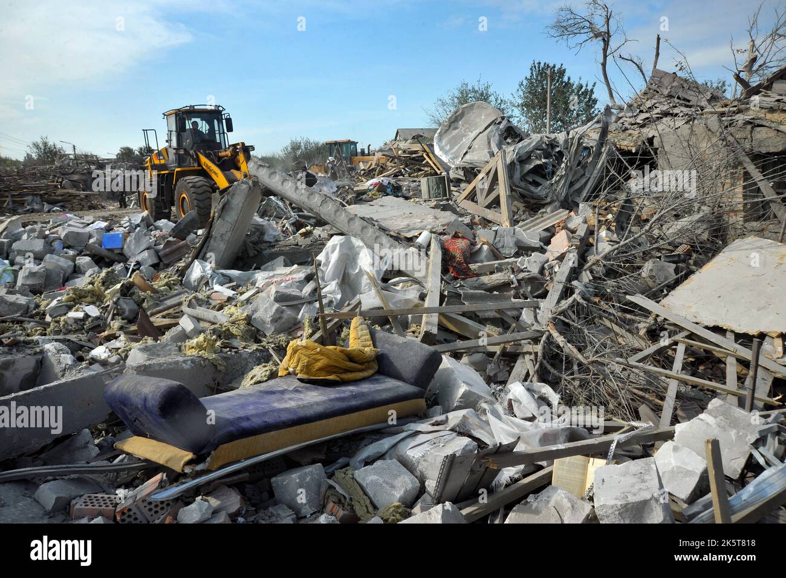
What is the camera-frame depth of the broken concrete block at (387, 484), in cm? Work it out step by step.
Edges: (357, 483), (419, 483)
Real span parallel to the image plane ≈ 36.7 cm
Span in the image = 419 - 357 = 62 px
Focal length ≈ 520 px
Depth = focal length × real span / span in the image = 520 × 36.7 / 62 = 307.8 cm
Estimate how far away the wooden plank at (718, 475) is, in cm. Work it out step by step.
Edges: (711, 438), (723, 523)
Real span parallel to the image plane ≈ 36.8 cm
Span in the image = √((723 - 711)² + (523 - 438)²) = 86 px
Depth = focal length × real span / span in the image = 520 × 36.8 / 86 = 222.5 cm
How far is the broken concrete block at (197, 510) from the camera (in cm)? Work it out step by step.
Edges: (177, 522), (210, 503)
Real span parallel to the image plane ≈ 20.7 cm
Span in the image = √((210 - 177)² + (522 - 503)²) = 38 px
Depth = focal length × real span / span in the image = 520 × 20.7 / 38 = 283.3 cm
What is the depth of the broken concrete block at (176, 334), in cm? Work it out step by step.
Edges: (162, 341), (181, 326)
Real span parallel to the image plane ≈ 24.1 cm
Span in the image = √((181 - 162)² + (341 - 326)²) = 24 px
Depth = focal length × real span / span in the image = 520 × 24.1 / 24 = 522.2 cm
